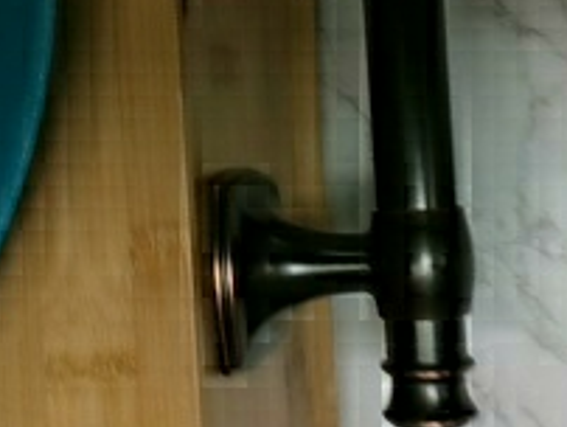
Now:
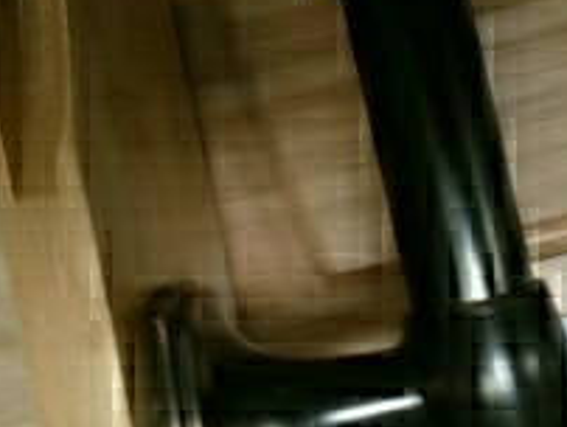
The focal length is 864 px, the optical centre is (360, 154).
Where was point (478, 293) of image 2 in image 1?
moved
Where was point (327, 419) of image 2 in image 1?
moved
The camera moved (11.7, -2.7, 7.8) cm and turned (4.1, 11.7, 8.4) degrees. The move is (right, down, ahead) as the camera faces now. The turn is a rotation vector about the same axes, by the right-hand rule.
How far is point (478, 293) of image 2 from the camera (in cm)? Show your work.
In image 1: it moved, so can't triangulate
Estimated depth ≈ 13.5 cm
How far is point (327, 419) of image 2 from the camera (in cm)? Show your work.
In image 1: it moved, so can't triangulate
Estimated depth ≈ 13.5 cm
